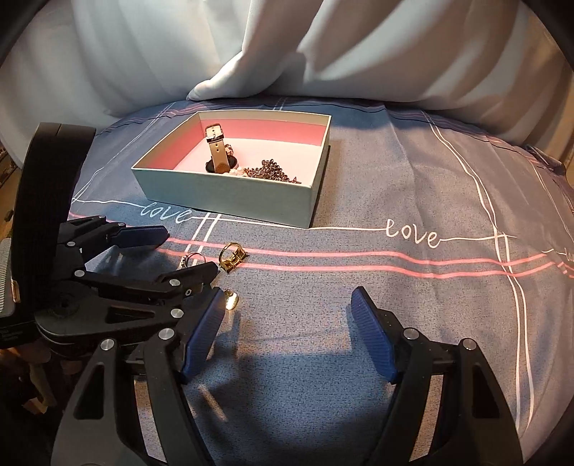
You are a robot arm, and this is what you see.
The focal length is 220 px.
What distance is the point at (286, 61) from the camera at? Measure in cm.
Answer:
It's 28.3 centimeters away.
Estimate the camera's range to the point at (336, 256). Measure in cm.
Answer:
16.7 centimeters.
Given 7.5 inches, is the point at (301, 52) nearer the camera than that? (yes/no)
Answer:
no
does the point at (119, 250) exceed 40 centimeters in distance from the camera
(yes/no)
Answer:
no
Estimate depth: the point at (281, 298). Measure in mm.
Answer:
150 millimeters.
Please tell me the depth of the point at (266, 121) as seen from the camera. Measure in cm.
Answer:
27.0 centimeters, roughly.
